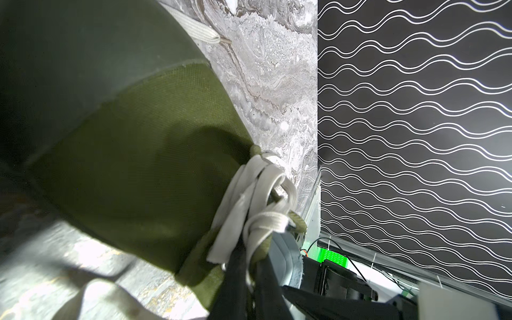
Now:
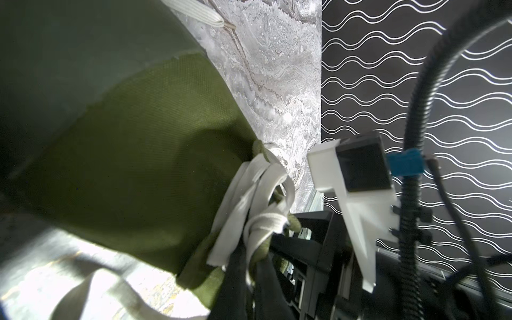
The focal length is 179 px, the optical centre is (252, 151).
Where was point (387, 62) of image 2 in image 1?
[381, 70]
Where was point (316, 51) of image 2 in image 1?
[312, 59]
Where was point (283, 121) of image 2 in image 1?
[279, 129]
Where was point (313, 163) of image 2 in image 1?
moved
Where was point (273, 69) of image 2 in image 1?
[269, 80]
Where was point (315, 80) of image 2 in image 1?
[311, 87]
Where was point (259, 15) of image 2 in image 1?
[254, 29]
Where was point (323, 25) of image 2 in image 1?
[319, 33]
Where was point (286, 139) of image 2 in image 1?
[282, 147]
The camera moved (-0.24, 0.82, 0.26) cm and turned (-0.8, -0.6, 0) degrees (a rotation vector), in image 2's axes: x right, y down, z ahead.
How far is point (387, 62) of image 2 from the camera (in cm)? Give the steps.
In image 1: (381, 70)
Lens distortion: small
Without the rotation = (381, 70) rotated by (0.8, 0.6, 0) degrees = (385, 66)
Parallax in y = 66 - 62 = 4 px, too small to triangulate
Depth by eye ≈ 38.4 cm
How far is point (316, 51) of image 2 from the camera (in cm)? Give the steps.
In image 1: (312, 59)
Lens distortion: small, but non-square pixels can throw off triangulation
Depth by eye ≈ 36.5 cm
